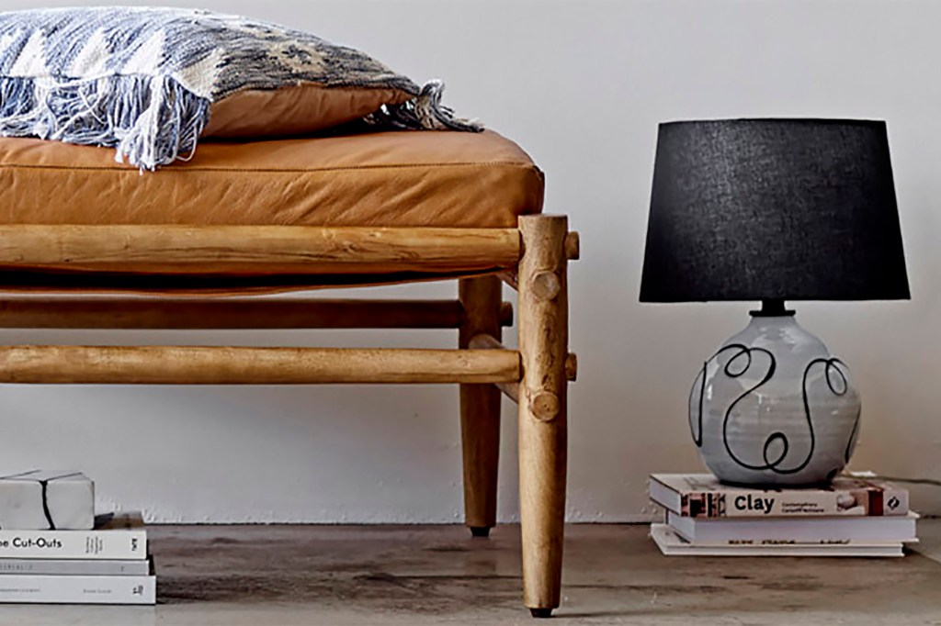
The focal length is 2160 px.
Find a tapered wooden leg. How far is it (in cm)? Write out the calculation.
Location: (544, 407)
Endpoints: (541, 616), (544, 216)
Span in the image = sqrt((544 - 541)^2 + (616 - 216)^2) = 400 px
Actual span ≈ 38.2 cm
Distance from the camera = focal length * actual span / span in the image = 2160 * 38.2 / 400 = 206.3 cm
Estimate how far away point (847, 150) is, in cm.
234.2
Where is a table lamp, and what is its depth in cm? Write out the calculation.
Location: (773, 260)
Endpoints: (773, 121), (773, 485)
Span in the image = 485 - 121 = 364 px
Actual span ≈ 39.7 cm
Distance from the camera = focal length * actual span / span in the image = 2160 * 39.7 / 364 = 235.6 cm
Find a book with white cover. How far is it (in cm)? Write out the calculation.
Location: (767, 550)
Endpoints: (654, 541), (902, 552)
Span in the image = sqrt((902 - 654)^2 + (552 - 541)^2) = 248 px
Actual span ≈ 27.6 cm
Distance from the camera = focal length * actual span / span in the image = 2160 * 27.6 / 248 = 240.4 cm
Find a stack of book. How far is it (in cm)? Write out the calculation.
Location: (781, 519)
Endpoints: (653, 524), (914, 520)
Span in the image = sqrt((914 - 653)^2 + (524 - 520)^2) = 261 px
Actual span ≈ 29.0 cm
Distance from the camera = focal length * actual span / span in the image = 2160 * 29.0 / 261 = 240.0 cm
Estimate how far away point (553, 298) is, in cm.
206.0
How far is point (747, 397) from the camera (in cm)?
241.6
